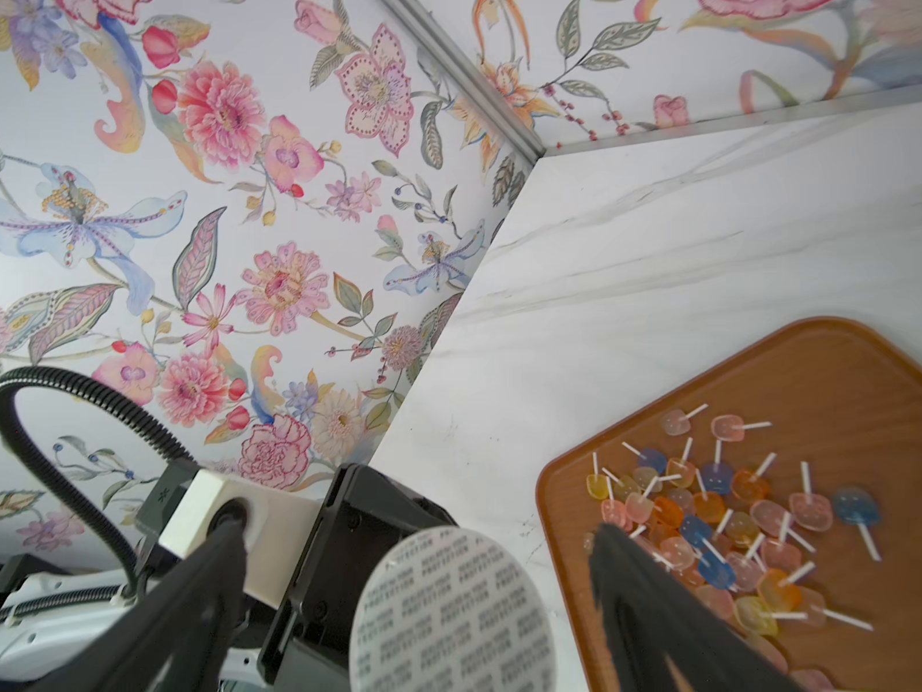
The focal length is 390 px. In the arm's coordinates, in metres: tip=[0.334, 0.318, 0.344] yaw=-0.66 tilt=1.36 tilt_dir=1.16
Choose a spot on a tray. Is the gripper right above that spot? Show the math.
Tray: at (870, 392)
Spot straight below the gripper: (445, 560)
Gap right in the picture ~ 0.122 m
Gap up in the picture ~ 0.134 m
Picture right, in the arm's axes = (cos(yaw), sin(yaw)) = (cos(-0.66), sin(-0.66)) = (0.790, -0.613)
Picture up, in the arm's axes = (-sin(yaw), cos(yaw)) = (0.613, 0.790)
Move = gap right * picture right + gap up * picture up = 0.122 * (0.790, -0.613) + 0.134 * (0.613, 0.790) = (0.179, 0.031) m
Goal = tip + move = (0.334, 0.318) + (0.179, 0.031) = (0.513, 0.349) m
Length of the move = sqrt(0.179**2 + 0.031**2) = 0.182 m
Lined up (within 0.02 m)? 0.182 >= 0.02, so no
